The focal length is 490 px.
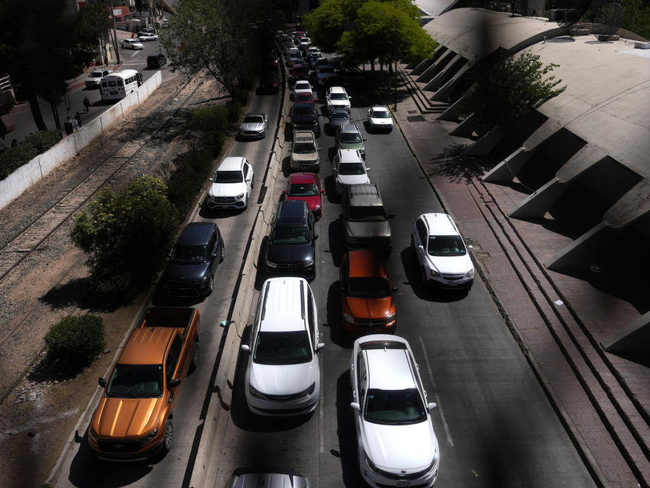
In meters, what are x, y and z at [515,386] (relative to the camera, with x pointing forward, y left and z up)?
(14.12, -5.35, -4.00)

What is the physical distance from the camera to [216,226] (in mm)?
19609

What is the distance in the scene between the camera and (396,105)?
43.3 m

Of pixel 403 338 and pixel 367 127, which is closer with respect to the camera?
pixel 403 338

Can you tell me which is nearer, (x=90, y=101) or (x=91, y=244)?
(x=91, y=244)

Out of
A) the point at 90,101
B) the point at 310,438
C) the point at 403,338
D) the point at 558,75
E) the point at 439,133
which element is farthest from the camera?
the point at 90,101

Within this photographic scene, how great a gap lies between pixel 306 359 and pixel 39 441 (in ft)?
23.0

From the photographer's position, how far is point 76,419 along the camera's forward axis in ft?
41.6

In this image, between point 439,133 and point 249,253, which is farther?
point 439,133

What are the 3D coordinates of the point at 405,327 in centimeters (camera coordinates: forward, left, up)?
(1659, -269, -280)

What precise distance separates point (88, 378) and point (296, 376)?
633 cm

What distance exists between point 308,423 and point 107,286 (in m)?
8.82

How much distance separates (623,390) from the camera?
1371 cm

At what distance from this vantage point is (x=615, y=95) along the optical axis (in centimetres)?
2327

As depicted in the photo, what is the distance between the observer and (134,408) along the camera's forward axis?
11.6 meters

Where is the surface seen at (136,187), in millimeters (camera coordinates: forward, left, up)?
(17571, 6960, 2085)

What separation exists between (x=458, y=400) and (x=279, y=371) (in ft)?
16.3

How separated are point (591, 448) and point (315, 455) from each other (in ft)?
21.8

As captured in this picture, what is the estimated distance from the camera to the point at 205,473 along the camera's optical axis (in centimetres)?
1063

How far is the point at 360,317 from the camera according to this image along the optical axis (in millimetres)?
15554

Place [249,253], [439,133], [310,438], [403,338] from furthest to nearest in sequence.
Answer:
[439,133], [249,253], [403,338], [310,438]

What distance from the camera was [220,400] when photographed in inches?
511

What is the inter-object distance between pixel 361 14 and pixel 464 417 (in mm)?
40136
